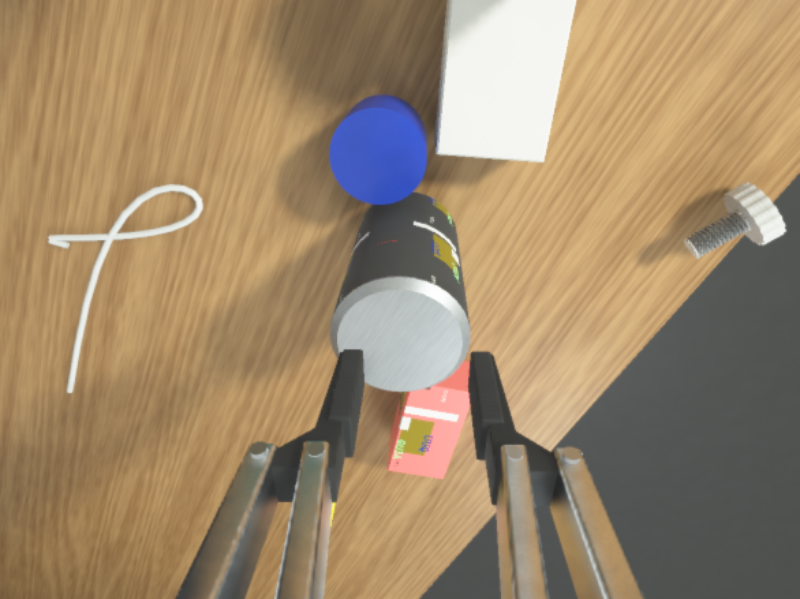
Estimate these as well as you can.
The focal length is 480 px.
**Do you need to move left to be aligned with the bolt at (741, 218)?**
No.

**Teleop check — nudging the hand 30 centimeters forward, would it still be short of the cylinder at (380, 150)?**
No.

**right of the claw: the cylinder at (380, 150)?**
No.

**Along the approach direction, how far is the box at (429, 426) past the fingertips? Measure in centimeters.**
About 13.2 centimeters.

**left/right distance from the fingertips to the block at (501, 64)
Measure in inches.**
Right: 1.6 inches.

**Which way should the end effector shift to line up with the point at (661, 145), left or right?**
Right.

